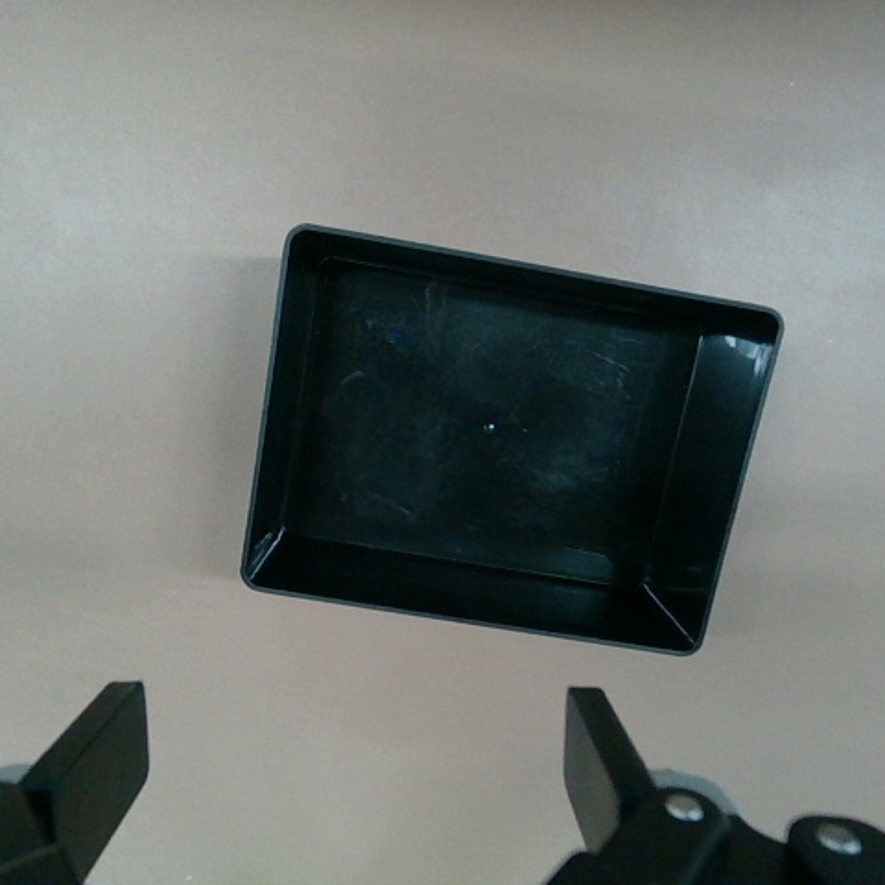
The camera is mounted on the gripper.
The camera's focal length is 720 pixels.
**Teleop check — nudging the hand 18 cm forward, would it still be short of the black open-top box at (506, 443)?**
Yes.

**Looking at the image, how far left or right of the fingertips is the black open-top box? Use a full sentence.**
The left/right gap between the gripper fingers and the black open-top box measures 9.0 cm right.

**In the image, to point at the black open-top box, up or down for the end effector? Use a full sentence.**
Going by the hand-eye camera, the hand must shift toward the black open-top box up.

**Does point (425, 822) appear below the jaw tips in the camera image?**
Yes.

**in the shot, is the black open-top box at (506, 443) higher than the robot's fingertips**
Yes.

